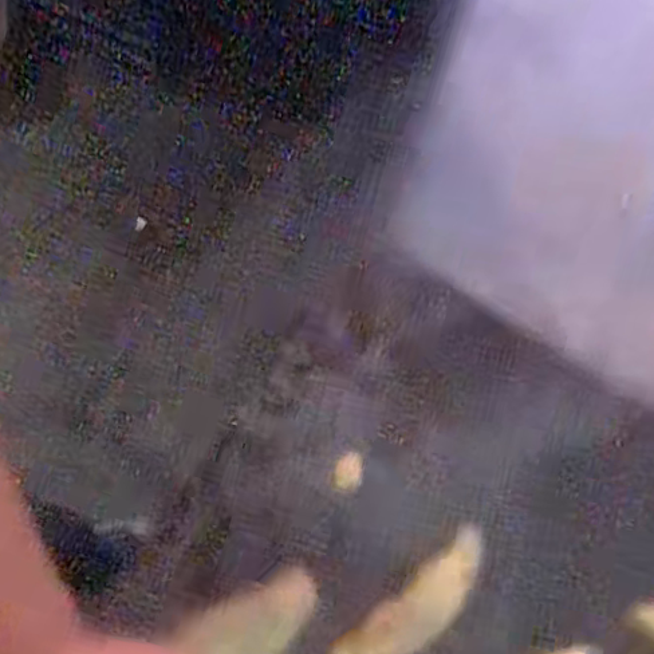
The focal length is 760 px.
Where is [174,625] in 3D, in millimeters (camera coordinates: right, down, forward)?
(-78, 153, 377)

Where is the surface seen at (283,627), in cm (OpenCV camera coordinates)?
(-2.2, 15.5, 38.1)

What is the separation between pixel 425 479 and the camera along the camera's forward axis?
42.3 centimetres

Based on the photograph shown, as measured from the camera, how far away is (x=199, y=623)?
37.8 centimetres

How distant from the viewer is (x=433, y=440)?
0.428 metres

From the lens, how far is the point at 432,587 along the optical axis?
39.1 cm

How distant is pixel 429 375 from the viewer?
430 mm

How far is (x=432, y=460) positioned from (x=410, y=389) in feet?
0.135

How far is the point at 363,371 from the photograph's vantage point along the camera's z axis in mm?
422

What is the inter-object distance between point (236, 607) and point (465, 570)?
4.77 inches

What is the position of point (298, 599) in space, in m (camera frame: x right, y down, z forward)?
(-0.015, 0.142, 0.386)

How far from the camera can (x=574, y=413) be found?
42.9 centimetres

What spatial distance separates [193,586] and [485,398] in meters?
0.188

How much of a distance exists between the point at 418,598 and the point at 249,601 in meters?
0.087

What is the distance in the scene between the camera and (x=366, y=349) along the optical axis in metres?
0.420

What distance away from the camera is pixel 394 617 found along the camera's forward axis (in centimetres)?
38.5
